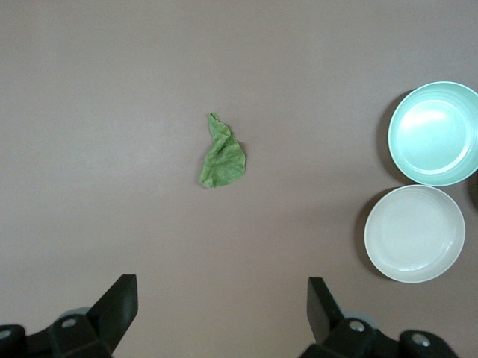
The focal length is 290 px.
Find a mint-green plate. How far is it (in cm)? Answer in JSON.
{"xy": [434, 123], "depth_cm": 56.5}
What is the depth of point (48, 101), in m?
0.568
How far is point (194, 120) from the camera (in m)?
0.572
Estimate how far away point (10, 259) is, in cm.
59.9
